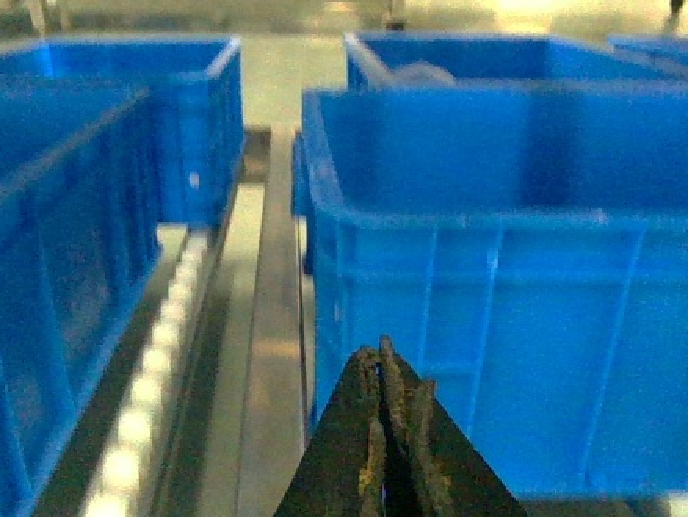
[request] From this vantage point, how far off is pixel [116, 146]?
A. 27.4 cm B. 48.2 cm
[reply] B.
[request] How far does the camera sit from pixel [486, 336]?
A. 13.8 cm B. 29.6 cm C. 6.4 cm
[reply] B.
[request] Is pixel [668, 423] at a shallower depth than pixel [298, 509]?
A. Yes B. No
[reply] B.
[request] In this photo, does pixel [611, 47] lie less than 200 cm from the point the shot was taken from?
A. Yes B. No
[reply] A.
